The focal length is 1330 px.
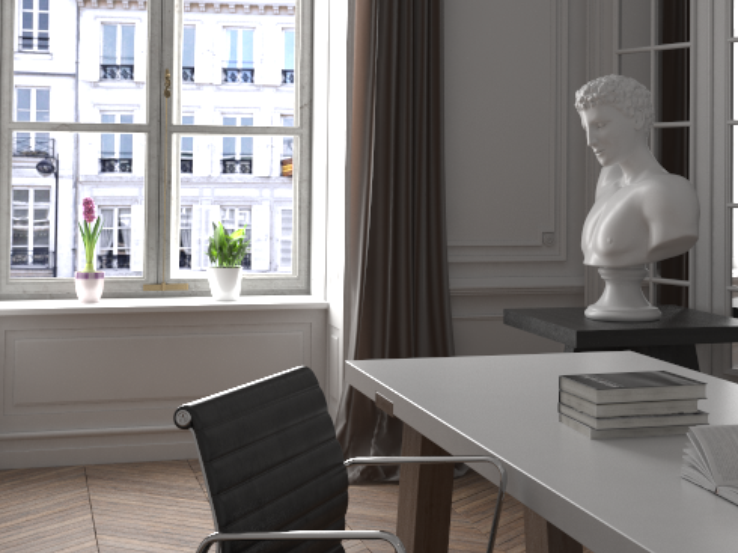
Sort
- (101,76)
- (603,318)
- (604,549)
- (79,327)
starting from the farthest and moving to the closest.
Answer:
(101,76) → (79,327) → (603,318) → (604,549)

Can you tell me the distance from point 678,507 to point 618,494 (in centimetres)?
12

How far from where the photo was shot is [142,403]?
240 inches

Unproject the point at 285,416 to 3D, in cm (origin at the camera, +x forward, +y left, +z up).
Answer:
(242, 15, -25)

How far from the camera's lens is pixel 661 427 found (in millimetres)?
2803

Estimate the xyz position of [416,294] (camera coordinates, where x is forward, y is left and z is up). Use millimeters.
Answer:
(5801, -207, -75)

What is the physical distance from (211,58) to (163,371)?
12.0ft

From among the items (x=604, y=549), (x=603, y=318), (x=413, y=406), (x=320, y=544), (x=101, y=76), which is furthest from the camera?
(x=101, y=76)

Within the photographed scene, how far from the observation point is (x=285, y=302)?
6.18 meters

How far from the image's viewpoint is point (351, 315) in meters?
5.83

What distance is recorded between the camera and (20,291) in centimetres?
622

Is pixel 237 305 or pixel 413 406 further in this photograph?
pixel 237 305

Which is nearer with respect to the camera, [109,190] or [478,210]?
[478,210]

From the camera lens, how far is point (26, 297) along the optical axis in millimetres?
6242

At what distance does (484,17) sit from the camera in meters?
5.96

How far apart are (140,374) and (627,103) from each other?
254 cm

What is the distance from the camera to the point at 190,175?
9221 mm

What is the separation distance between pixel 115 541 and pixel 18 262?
4.51 meters

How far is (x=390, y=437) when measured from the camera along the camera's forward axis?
19.0ft

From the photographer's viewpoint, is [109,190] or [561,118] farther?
[109,190]

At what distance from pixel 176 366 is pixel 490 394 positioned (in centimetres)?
301

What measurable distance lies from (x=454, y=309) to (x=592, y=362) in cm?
219

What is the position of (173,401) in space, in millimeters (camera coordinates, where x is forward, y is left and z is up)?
(6118, 866, -550)
